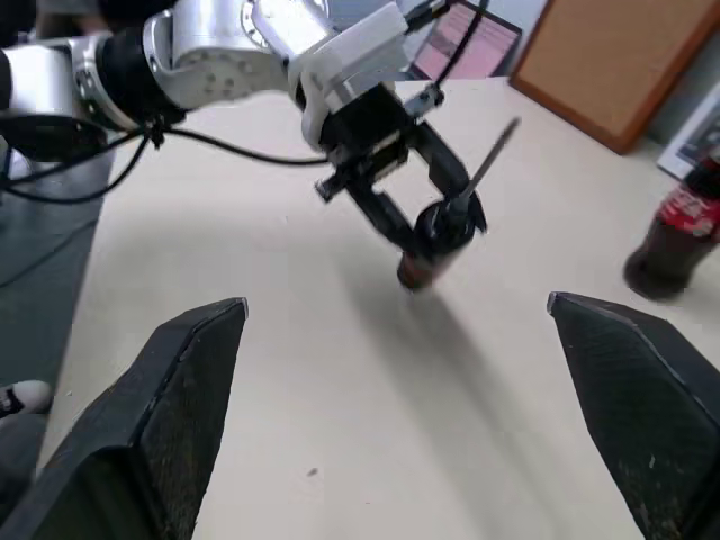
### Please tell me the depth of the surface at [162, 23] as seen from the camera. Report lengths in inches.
Approximately 11.2 inches.

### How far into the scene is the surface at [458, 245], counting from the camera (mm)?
Approximately 286 millimetres.

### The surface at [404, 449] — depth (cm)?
Approximately 30.0 centimetres.

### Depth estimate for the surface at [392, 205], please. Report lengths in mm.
Approximately 279 millimetres.

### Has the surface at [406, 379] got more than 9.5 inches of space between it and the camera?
Yes.

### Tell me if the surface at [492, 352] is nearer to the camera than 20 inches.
Yes.

